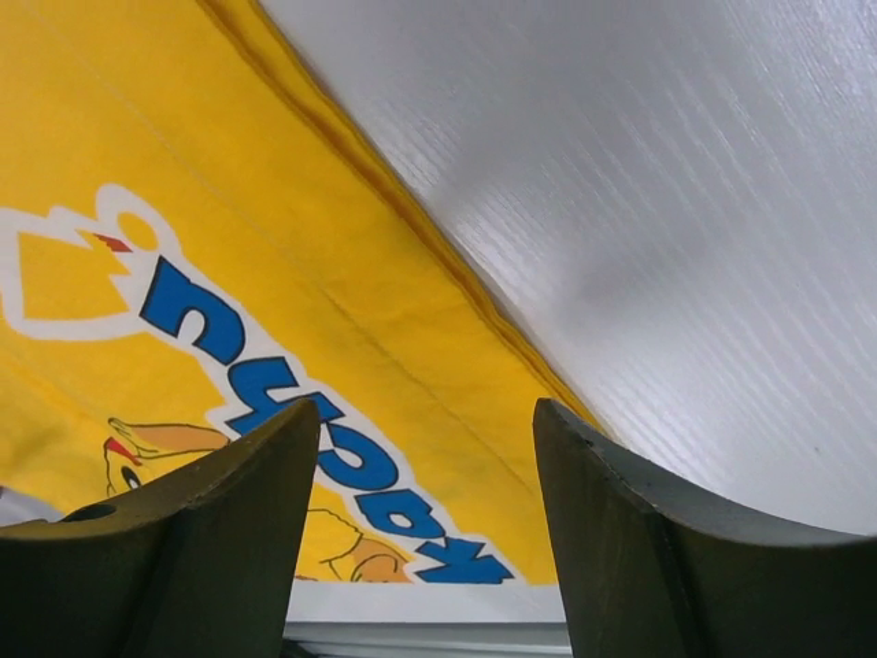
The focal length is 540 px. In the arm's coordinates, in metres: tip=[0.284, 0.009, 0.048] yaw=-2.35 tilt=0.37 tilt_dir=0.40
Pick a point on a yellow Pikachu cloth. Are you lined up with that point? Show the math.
Yellow Pikachu cloth: pixel (217, 261)
Going straight down, the gripper lands at: (462, 329)
Error right in the picture ≈ -0.090 m
Error up in the picture ≈ 0.007 m
Picture right, in the arm's axes = (cos(yaw), sin(yaw)) = (cos(-2.35), sin(-2.35)) = (-0.703, -0.711)
Picture up, in the arm's axes = (-sin(yaw), cos(yaw)) = (0.711, -0.703)
Move = error right × picture right + error up × picture up = -0.090 × (-0.703, -0.711) + 0.007 × (0.711, -0.703) = (0.068, 0.059) m
Goal = tip + move = (0.284, 0.009) + (0.068, 0.059) = (0.352, 0.068) m
Distance to move = √(0.068² + 0.059²) = 0.090 m
Lined up (within 0.02 m)? 0.090 ≥ 0.02, so no
